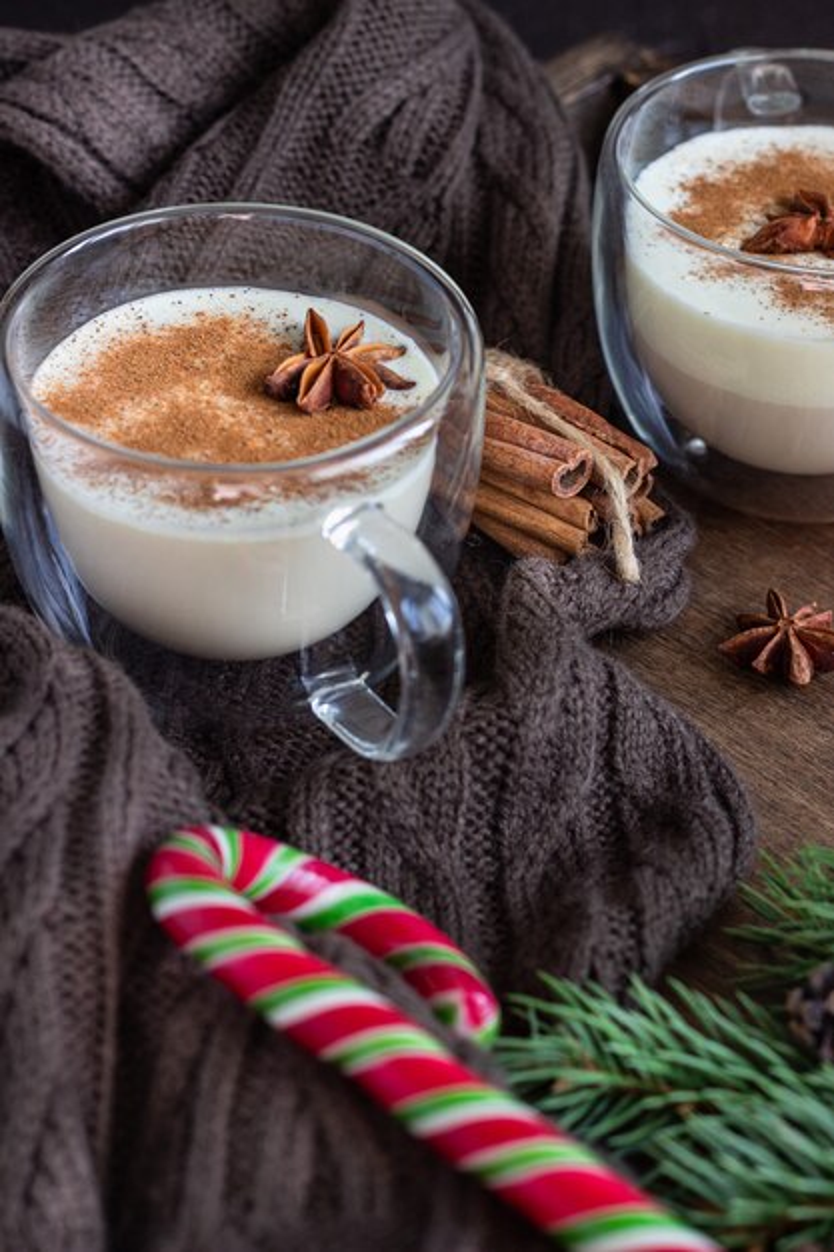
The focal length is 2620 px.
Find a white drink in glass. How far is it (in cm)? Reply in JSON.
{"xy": [235, 541], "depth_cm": 50.0}
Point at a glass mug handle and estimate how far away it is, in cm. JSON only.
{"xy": [413, 641], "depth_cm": 48.1}
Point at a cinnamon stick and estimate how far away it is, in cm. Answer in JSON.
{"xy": [555, 441], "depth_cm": 57.2}
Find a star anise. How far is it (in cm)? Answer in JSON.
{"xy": [335, 369], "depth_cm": 52.4}
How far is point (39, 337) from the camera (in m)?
0.546
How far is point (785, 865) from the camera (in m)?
0.519
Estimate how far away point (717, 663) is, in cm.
56.8
